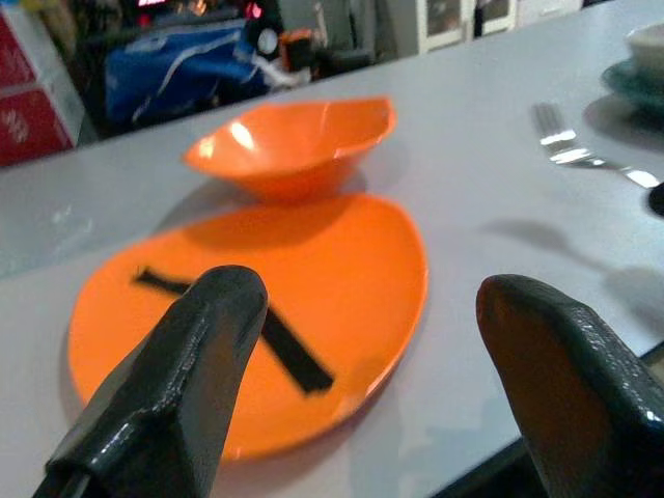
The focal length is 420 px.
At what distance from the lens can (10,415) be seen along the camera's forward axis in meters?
0.218

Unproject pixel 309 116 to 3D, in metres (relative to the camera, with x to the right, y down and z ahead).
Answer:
(-0.027, -0.136, 0.431)

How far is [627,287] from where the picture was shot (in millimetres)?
233

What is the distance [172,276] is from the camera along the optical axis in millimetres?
294

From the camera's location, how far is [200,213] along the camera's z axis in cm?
38.4

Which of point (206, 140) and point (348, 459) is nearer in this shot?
point (348, 459)

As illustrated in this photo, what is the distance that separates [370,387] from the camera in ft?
0.607

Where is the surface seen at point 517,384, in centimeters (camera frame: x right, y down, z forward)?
(3.7, 2.7, 8.5)

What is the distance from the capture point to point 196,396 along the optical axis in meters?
0.064

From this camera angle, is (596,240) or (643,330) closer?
(643,330)

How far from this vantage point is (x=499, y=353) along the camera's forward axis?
0.093 meters

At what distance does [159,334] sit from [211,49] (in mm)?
796

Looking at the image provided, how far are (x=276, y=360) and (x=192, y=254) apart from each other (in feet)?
0.439

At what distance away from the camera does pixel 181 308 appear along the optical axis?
7.5 cm

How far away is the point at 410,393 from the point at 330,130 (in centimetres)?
29.4

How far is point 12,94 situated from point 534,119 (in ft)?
2.358

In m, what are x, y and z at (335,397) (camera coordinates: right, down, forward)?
(0.000, 0.066, 0.187)

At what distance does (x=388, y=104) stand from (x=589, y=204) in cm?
18.3

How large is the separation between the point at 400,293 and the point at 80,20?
1.218 meters

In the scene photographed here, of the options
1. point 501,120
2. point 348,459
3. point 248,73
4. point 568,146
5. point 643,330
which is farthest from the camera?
point 248,73

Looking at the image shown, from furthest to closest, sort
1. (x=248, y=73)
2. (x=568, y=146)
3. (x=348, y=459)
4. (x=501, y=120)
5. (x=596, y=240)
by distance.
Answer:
(x=248, y=73), (x=501, y=120), (x=568, y=146), (x=596, y=240), (x=348, y=459)

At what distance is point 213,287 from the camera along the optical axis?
0.083 meters

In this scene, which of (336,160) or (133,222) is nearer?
(336,160)
